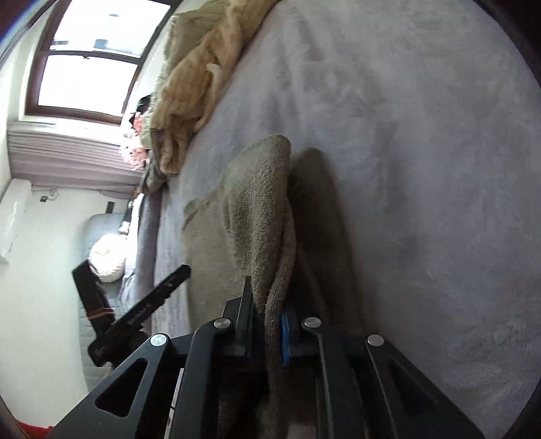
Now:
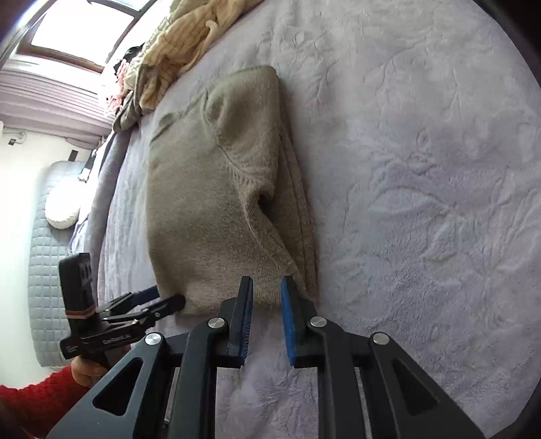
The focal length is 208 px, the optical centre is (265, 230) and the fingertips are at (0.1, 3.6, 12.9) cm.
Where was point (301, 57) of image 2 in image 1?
[342, 117]
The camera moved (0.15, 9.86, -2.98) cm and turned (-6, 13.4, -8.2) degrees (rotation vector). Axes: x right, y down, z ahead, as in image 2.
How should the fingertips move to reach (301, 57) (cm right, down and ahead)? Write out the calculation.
Match in image 1: (342, 117)
Lens distortion: too large to triangulate
Depth by eye ≈ 17.0 cm
Right of the camera ≈ 4.0 cm
Down from the camera ≈ -19.5 cm
From the fingertips = (right, down, depth) - fingertips = (4.0, -19.5, 17.0) - (0.1, 3.6, 12.9) = (3.9, -23.1, 4.1) cm
Is that point where the fingertips would close? no
